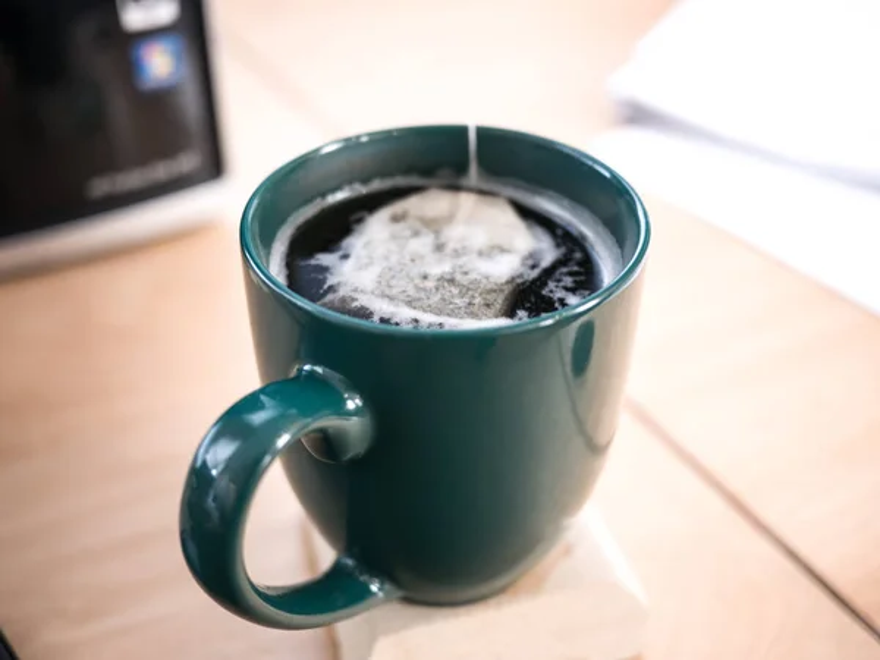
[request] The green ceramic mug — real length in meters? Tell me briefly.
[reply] It's about 0.126 m long.
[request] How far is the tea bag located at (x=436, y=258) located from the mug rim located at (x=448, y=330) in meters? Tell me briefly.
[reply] About 0.066 m.
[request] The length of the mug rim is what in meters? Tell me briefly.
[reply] Estimated 0.088 m.
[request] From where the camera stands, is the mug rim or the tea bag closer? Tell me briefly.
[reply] Looks like the mug rim.
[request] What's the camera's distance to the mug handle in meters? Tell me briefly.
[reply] 0.287 m from the camera.
